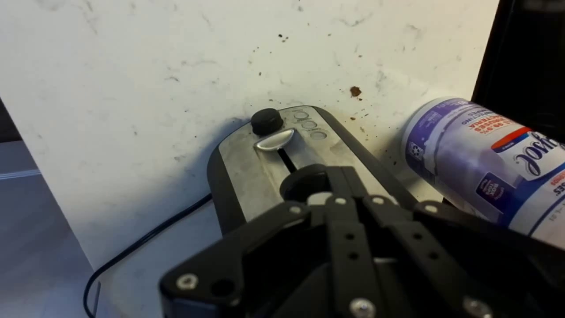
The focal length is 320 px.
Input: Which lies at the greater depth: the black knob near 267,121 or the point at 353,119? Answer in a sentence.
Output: Of the black knob near 267,121 and the point at 353,119, the one with the larger depth is the point at 353,119.
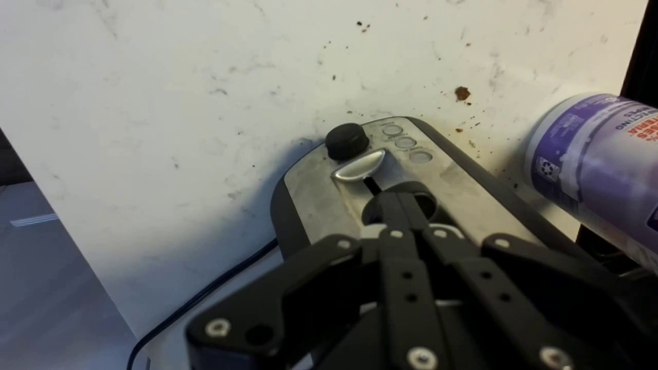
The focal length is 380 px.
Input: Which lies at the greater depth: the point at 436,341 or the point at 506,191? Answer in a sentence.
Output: Of the point at 436,341 and the point at 506,191, the one with the larger depth is the point at 506,191.
